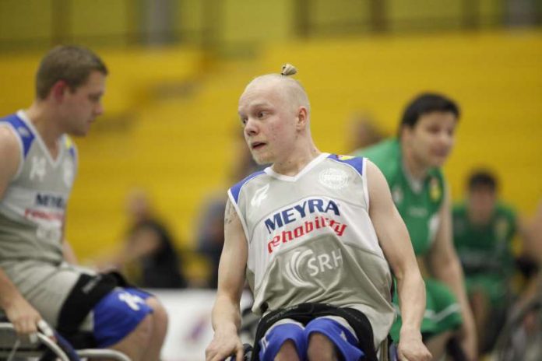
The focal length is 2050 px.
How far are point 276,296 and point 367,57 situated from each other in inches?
816

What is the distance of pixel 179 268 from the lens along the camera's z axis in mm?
18547

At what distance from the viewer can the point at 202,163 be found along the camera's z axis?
2745cm

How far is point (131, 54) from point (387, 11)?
410 centimetres

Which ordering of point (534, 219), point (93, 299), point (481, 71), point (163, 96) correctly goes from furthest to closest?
point (163, 96)
point (481, 71)
point (534, 219)
point (93, 299)

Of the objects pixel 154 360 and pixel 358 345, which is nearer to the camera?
pixel 358 345

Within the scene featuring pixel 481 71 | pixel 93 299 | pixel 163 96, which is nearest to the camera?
pixel 93 299

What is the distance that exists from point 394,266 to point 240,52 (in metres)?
25.3

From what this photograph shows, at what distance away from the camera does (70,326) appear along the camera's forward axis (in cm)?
845

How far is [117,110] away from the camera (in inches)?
1208

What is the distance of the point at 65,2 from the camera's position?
1336 inches

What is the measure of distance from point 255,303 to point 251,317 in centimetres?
383

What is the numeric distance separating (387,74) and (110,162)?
463cm

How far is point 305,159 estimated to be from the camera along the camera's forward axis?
704cm

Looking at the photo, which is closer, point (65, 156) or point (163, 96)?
point (65, 156)

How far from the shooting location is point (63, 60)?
8.46 m

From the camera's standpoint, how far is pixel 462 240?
52.6ft

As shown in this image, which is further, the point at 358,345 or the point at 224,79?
the point at 224,79

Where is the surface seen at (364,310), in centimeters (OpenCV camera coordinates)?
(30, 42, 659)

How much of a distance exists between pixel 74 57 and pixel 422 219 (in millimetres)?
2136

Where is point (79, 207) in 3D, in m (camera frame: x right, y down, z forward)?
(-2.64, 0.37, 28.30)

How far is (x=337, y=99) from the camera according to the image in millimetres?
27000

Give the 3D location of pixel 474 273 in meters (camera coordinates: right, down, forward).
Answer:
(1.55, 0.71, 15.63)
